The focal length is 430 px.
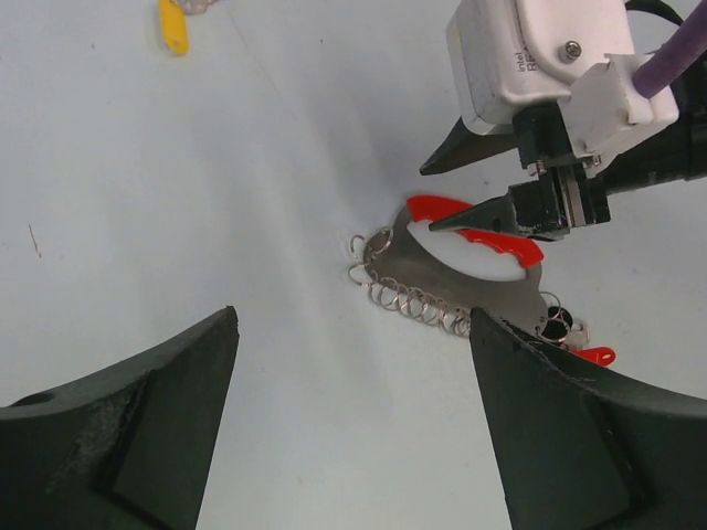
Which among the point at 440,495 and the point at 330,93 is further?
the point at 330,93

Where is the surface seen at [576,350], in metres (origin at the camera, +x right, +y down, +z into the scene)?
(0.172, 0.064, 0.336)

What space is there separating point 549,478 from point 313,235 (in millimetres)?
257

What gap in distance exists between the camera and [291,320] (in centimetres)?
31.1

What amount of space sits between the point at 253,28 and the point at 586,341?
1.221 feet

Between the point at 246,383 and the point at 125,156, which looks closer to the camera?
the point at 246,383

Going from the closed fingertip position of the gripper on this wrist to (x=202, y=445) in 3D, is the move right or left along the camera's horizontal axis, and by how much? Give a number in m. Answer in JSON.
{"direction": "left", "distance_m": 0.040}

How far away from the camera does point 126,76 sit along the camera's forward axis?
1.085 feet

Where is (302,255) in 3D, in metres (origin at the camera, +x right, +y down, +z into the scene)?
(-0.041, -0.010, 0.322)

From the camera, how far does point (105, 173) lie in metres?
0.313

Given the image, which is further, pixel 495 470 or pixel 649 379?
pixel 649 379

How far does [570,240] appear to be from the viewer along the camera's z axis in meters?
0.357

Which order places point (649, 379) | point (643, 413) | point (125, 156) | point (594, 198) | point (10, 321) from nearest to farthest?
point (643, 413) → point (594, 198) → point (10, 321) → point (125, 156) → point (649, 379)

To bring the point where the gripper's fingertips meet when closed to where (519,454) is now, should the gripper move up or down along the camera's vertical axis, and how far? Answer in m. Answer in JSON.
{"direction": "down", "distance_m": 0.028}

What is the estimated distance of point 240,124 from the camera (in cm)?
33.7

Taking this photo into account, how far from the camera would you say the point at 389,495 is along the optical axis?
11.69 inches

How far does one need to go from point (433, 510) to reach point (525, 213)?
0.227 m

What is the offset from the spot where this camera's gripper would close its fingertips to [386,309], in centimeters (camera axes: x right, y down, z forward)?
(2.3, 1.3, 17.1)

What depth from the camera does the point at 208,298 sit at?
0.306 m

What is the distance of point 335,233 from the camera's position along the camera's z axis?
1.080ft

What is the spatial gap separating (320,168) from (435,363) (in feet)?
0.569

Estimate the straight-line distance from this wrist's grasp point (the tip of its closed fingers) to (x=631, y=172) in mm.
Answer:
144

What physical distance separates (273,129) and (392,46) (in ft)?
0.429

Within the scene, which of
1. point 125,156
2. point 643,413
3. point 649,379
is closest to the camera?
point 643,413

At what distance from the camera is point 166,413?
0.311 ft

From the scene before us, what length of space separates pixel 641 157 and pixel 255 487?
0.289 metres

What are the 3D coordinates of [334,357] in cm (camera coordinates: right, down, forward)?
(-1.7, 6.4, 31.0)
